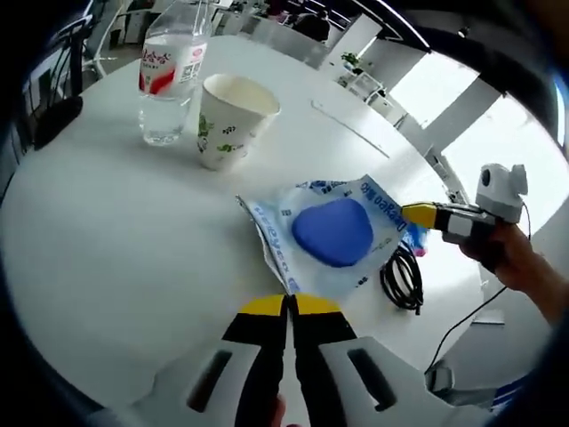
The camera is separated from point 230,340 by 6.2 centimeters.
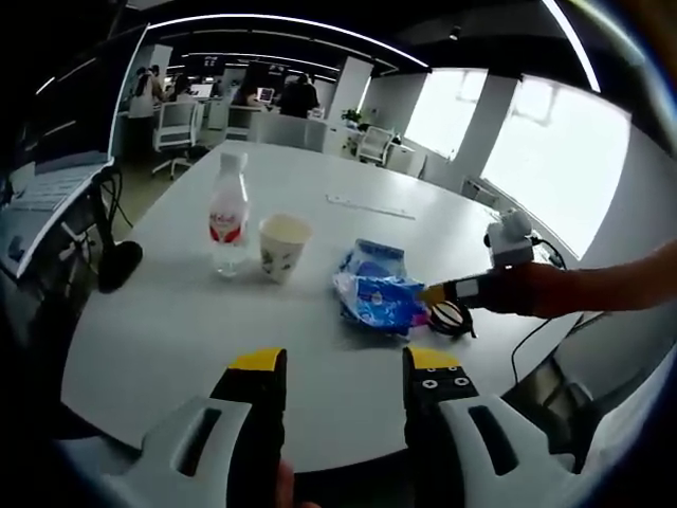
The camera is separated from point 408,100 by 387.4 centimeters.
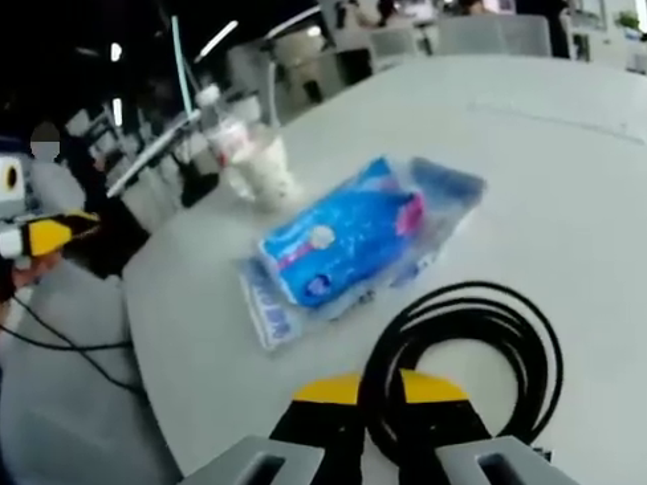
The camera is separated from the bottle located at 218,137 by 33.1 centimeters.
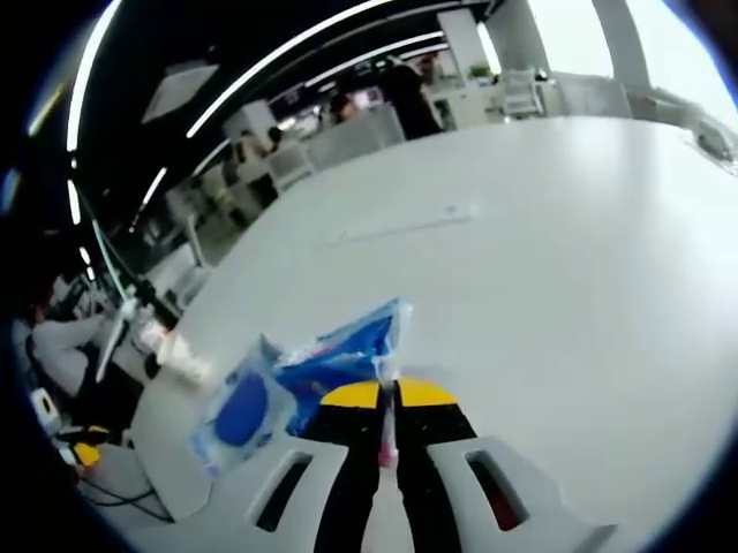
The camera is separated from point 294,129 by 295.6 centimeters.
